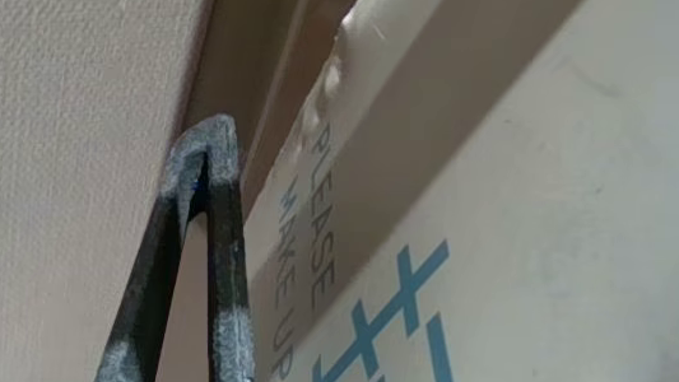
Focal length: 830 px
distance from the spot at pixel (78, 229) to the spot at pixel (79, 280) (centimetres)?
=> 1.9 centimeters
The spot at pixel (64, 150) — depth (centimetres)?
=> 16.2 centimeters
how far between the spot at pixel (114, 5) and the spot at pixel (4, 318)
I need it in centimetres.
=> 8.8 centimeters
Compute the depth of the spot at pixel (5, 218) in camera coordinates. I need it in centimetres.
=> 16.7 centimeters
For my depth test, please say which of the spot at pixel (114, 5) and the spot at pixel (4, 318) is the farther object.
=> the spot at pixel (4, 318)
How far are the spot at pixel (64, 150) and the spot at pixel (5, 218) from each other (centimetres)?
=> 2.1 centimeters
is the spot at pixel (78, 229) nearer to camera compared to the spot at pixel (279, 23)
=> no
